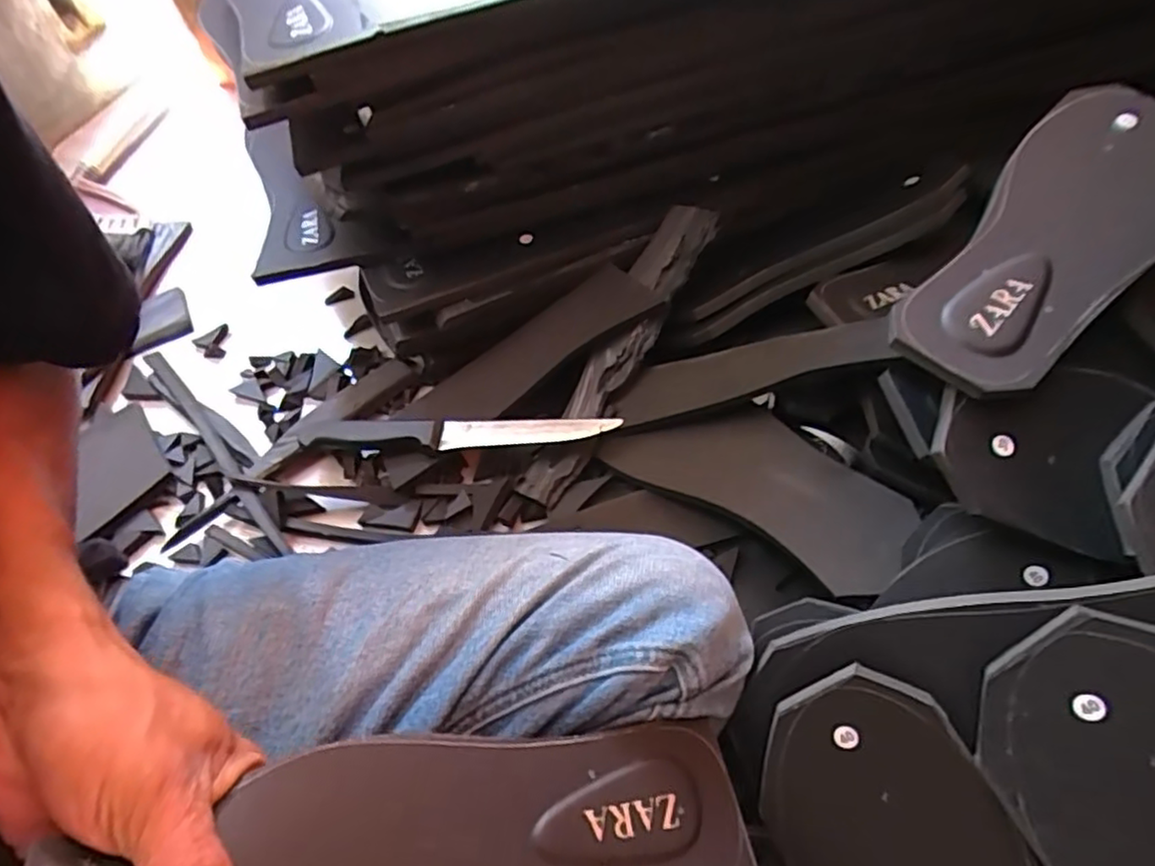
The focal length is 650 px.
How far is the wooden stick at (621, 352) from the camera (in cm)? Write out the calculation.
Opposite edges: (697, 208), (534, 502)
Physical span ≈ 26.2 cm
Span in the image = √((697 − 534)² + (502 − 208)²) = 336 px
Distance from the camera = focal length × physical span / span in the image = 650 × 26.2 / 336 = 50.7 cm
